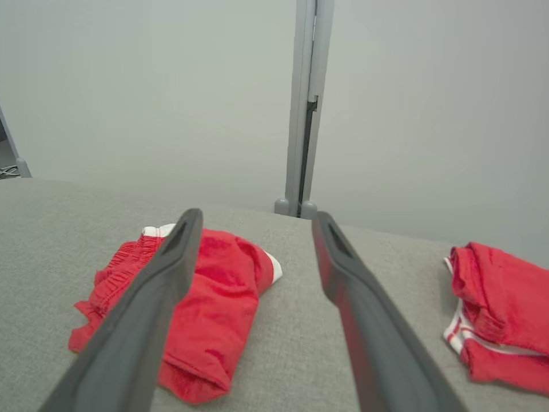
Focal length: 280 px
From the camera, how far is the spot at column 249, row 121, in metres? No need to be exact.
Answer: Estimated at 0.65 metres.
Quick one: depth of the spot at column 525, row 299, in metres? No need to be exact.
Answer: Approximately 0.26 metres.
camera to the spot at column 213, row 312 distance pls
(in metres) No need to be exact.
Answer: Roughly 0.21 metres.
So which is further, the spot at column 432, row 132 or the spot at column 160, row 324?
Answer: The spot at column 432, row 132 is the farther one.
